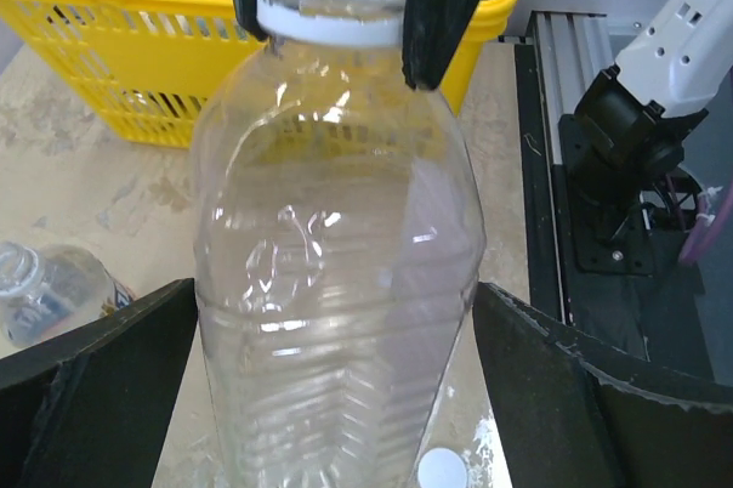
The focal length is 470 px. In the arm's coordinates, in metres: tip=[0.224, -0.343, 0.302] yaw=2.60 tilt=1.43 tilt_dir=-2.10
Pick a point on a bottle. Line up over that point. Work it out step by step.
Bottle: at (54, 289)
Spot straight below the gripper: (333, 291)
Offset right in the picture: about -0.190 m
Offset up in the picture: about 0.060 m
Picture right, in the arm's axes = (cos(yaw), sin(yaw)) = (cos(2.60), sin(2.60)) = (-0.857, 0.516)
Picture up, in the arm's axes = (-sin(yaw), cos(yaw)) = (-0.516, -0.857)
Move = offset right * picture right + offset up * picture up = -0.190 * (-0.857, 0.516) + 0.060 * (-0.516, -0.857) = (0.132, -0.149) m
Goal = tip + move = (0.224, -0.343) + (0.132, -0.149) = (0.356, -0.492) m
Length of the move = sqrt(0.132^2 + (-0.149)^2) = 0.199 m
Already lined up (within 0.02 m)? 0.199 >= 0.02, so no
